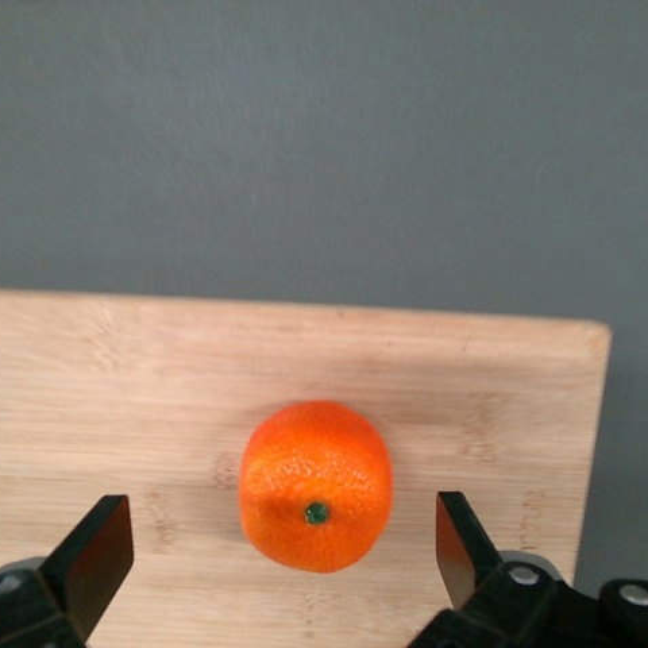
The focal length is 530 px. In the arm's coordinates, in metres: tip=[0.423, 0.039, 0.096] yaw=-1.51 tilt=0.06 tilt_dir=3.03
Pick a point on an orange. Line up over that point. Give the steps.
Orange: at (316, 471)
Where the gripper would land: (293, 474)
Offset right in the picture: about 0.009 m
Offset up in the picture: about 0.000 m
Picture right, in the arm's axes = (cos(yaw), sin(yaw)) = (cos(-1.51), sin(-1.51)) = (0.061, -0.998)
Picture up, in the arm's axes = (-sin(yaw), cos(yaw)) = (0.998, 0.061)
Move = offset right * picture right + offset up * picture up = 0.009 * (0.061, -0.998) + 0.000 * (0.998, 0.061) = (0.001, -0.009) m
New position = tip + move = (0.423, 0.039) + (0.001, -0.009) = (0.424, 0.030) m
Distance to move = sqrt(0.001^2 + (-0.009)^2) = 0.009 m
Already lined up (within 0.02 m)? 0.009 < 0.02, so yes
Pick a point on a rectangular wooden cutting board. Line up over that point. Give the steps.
Rectangular wooden cutting board: at (61, 398)
Where the gripper would land: (293, 474)
Offset right in the picture: about -0.115 m
Offset up in the picture: about 0.017 m
Picture right, in the arm's axes = (cos(yaw), sin(yaw)) = (cos(-1.51), sin(-1.51)) = (0.061, -0.998)
Picture up, in the arm's axes = (-sin(yaw), cos(yaw)) = (0.998, 0.061)
Move = offset right * picture right + offset up * picture up = -0.115 * (0.061, -0.998) + 0.017 * (0.998, 0.061) = (0.010, 0.116) m
New position = tip + move = (0.423, 0.039) + (0.010, 0.116) = (0.433, 0.155) m
Distance to move = sqrt(0.010^2 + 0.116^2) = 0.116 m
Already lined up (within 0.02 m)? 0.116 >= 0.02, so no
